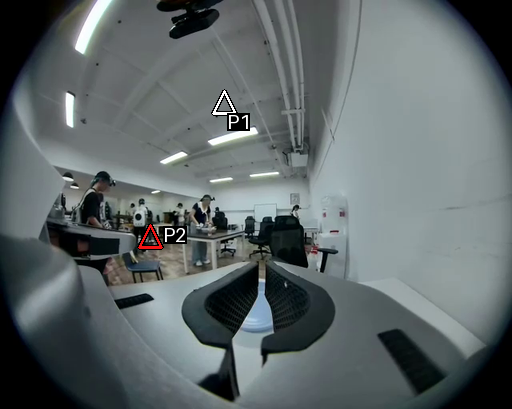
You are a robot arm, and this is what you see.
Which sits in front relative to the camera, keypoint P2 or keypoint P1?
keypoint P1
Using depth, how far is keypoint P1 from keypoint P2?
4.64 m
